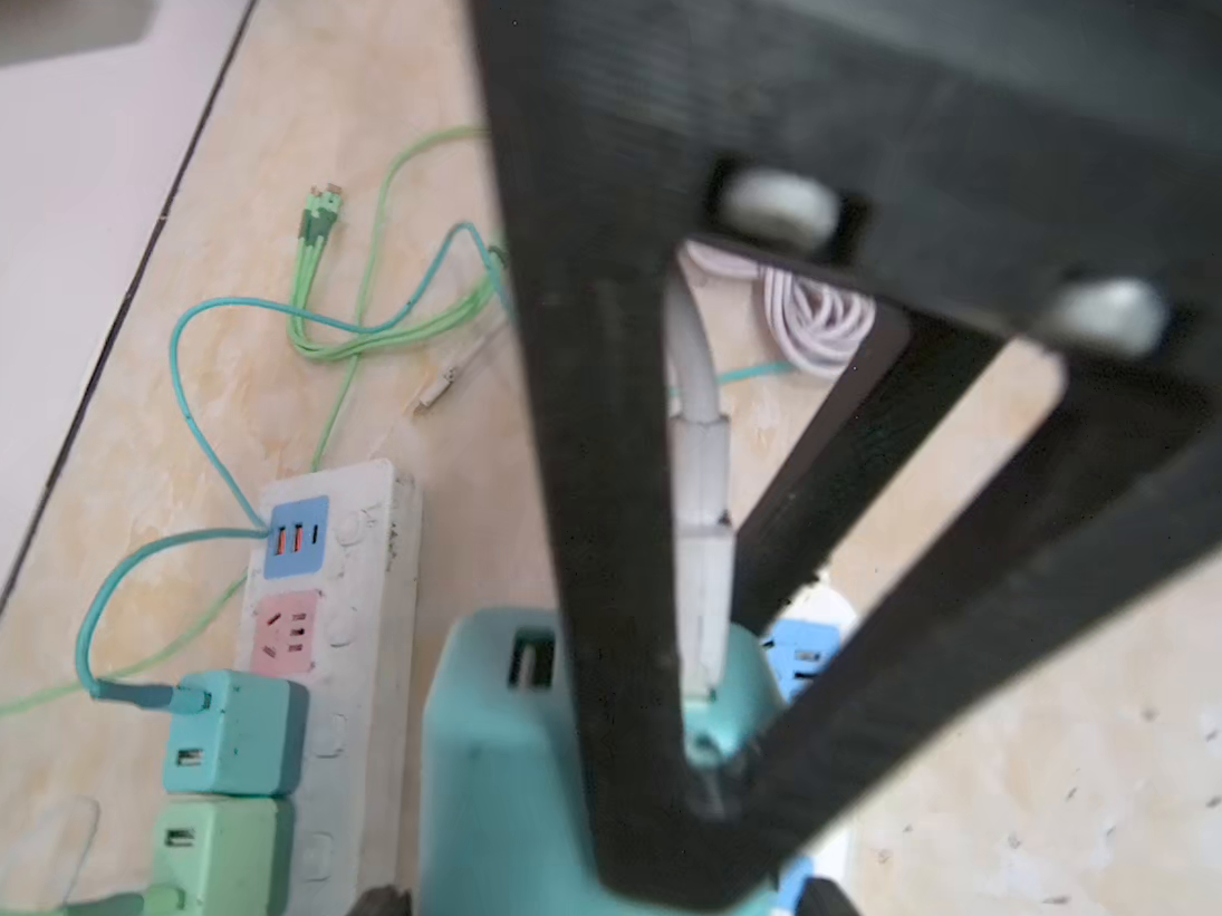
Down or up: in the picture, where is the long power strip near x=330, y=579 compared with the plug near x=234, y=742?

up

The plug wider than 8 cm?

no

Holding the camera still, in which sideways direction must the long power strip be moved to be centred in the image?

right

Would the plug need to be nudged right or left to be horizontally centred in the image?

right

